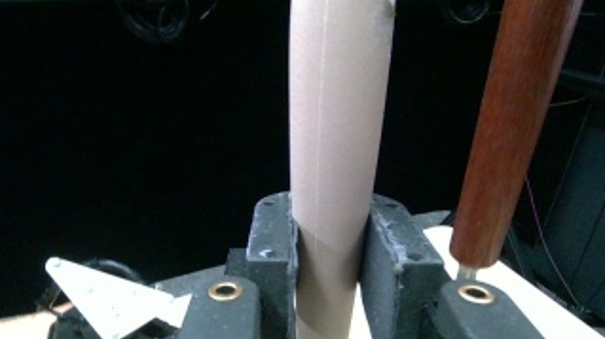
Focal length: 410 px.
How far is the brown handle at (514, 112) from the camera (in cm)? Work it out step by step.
Physical span ≈ 1.8 cm
Endpoints: (482, 102), (541, 121)
Span in pixels = √((541 - 482)² + (121 - 102)²) = 62 px
Distance = focal length · physical span / span in pixels = 410 · 1.8 / 62 = 11.9 cm
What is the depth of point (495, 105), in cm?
12.8
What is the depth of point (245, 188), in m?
1.175
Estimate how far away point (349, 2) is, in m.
0.067
